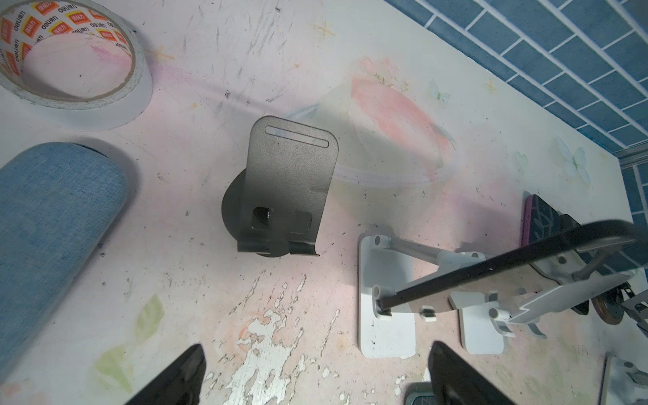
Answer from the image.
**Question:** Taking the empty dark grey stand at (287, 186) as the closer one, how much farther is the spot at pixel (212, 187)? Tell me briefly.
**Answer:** Around 5.1 centimeters, I think.

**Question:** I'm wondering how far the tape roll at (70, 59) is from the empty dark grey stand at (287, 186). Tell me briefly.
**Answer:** Just about 21.1 centimeters.

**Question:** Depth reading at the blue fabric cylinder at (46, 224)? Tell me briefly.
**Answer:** Approximately 13.9 centimeters.

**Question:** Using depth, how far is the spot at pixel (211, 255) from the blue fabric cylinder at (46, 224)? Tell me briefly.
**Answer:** Somewhere around 9.7 centimeters.

